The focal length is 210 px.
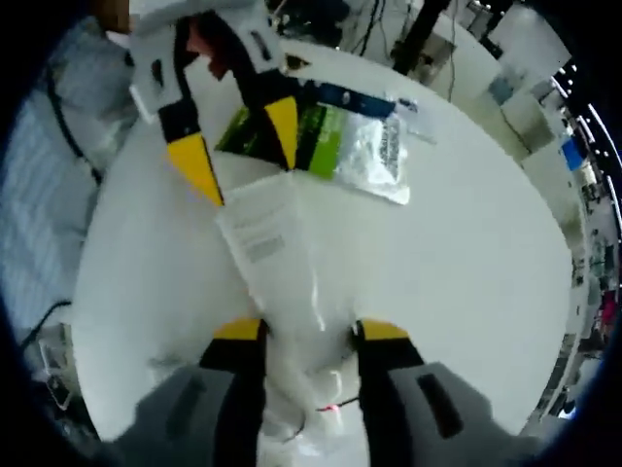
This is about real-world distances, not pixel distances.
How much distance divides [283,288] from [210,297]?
53 millimetres

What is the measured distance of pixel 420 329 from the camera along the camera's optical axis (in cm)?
15.2

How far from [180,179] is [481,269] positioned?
1.155 feet

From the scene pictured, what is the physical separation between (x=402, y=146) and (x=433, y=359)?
0.798 ft

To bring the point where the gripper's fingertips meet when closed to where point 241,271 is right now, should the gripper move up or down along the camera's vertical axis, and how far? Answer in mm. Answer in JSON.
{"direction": "up", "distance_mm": 27}

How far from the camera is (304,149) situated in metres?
0.17

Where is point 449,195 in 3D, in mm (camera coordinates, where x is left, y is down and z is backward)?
(-177, -47, -215)

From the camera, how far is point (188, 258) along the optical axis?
128 millimetres

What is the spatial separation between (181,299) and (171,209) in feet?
0.23

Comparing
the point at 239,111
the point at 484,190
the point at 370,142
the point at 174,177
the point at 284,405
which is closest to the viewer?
the point at 284,405

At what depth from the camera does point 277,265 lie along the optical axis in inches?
5.53

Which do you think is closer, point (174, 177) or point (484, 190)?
point (174, 177)

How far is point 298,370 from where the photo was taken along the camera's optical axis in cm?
10.8

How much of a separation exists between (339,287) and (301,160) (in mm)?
110

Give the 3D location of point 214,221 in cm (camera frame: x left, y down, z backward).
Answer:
(7.3, -0.8, -14.1)

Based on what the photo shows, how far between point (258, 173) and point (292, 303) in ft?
0.35

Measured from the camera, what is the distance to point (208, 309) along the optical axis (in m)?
0.12

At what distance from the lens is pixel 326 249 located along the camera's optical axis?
0.15 meters

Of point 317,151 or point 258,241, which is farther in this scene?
point 317,151

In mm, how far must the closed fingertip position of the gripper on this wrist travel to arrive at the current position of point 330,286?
23

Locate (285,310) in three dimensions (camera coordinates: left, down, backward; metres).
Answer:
(0.018, 0.054, -0.131)

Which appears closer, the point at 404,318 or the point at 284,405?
the point at 284,405

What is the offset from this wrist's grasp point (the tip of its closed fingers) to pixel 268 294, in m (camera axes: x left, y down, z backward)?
(0.041, -0.012, -0.005)

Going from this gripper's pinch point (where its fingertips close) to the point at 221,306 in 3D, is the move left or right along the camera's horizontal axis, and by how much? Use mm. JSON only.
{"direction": "left", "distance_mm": 74}

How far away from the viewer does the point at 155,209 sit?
131 mm

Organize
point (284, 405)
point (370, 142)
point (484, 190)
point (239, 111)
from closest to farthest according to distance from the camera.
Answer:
point (284, 405) → point (239, 111) → point (370, 142) → point (484, 190)

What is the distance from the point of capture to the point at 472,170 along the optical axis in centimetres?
25.9
